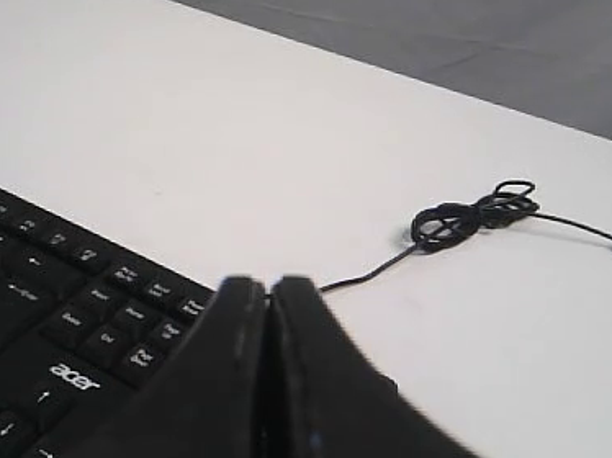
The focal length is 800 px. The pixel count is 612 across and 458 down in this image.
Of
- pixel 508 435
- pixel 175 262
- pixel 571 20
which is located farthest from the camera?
pixel 571 20

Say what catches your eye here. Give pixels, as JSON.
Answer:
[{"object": "cable coil", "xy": [473, 216]}]

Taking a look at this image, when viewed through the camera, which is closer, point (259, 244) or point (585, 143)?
point (259, 244)

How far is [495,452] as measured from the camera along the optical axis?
0.374 m

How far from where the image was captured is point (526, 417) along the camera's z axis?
1.293 ft

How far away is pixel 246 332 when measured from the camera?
0.317ft

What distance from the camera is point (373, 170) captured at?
556 millimetres

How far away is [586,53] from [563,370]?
0.678m

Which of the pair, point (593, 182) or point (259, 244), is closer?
point (259, 244)

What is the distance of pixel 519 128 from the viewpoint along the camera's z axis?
2.122 ft

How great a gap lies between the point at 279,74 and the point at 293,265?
253mm

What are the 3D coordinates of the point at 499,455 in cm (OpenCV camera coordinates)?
(8.4, 9.8, 37.3)

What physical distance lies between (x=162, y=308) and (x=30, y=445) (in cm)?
8.9

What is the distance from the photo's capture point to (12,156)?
1.619 feet

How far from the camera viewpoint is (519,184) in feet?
1.833

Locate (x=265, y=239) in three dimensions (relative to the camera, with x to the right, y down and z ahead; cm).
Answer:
(-2.3, 0.6, 47.0)

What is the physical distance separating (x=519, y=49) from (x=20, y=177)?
74.0 cm

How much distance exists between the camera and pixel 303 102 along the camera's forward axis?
2.049 feet
